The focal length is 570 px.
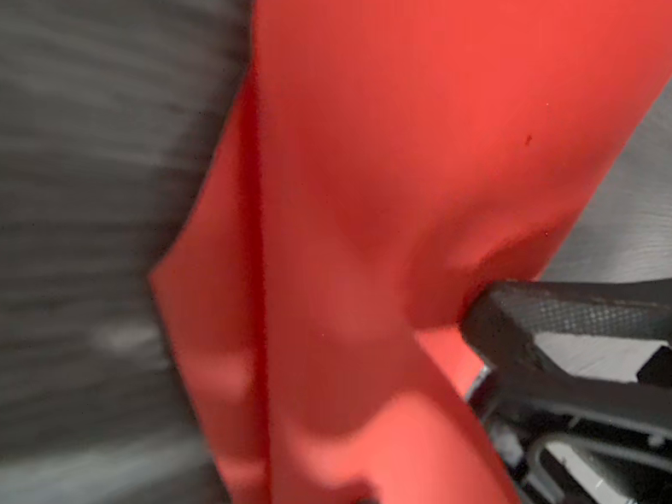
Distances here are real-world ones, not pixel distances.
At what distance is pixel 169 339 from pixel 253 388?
0.015m

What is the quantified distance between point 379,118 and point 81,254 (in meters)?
0.036

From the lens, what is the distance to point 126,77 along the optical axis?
0.056 meters

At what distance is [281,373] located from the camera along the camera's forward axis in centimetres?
8.1

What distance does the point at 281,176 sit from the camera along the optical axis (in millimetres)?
69

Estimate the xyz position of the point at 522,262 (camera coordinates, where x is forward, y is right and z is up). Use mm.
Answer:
(124, 43, -2)

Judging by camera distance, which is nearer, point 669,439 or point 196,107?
point 196,107

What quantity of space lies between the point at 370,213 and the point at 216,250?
2.2cm

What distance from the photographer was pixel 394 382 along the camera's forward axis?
9.2 centimetres

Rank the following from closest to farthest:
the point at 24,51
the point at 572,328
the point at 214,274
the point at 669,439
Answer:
the point at 24,51, the point at 214,274, the point at 669,439, the point at 572,328

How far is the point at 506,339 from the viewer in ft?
0.370

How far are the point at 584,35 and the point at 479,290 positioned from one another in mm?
51

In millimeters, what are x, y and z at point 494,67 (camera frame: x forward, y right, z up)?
(82, 24, 26)

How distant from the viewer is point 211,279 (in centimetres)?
7.2

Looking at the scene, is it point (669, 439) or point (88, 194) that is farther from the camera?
point (669, 439)

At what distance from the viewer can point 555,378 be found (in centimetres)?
9.8

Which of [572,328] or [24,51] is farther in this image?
[572,328]

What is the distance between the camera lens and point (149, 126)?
6.0 centimetres

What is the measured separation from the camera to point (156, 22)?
0.180 feet

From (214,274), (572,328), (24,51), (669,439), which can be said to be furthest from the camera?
(572,328)

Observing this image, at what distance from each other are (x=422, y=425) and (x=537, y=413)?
0.022 m

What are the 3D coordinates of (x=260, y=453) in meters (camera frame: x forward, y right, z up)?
(0.090, -0.010, -0.027)
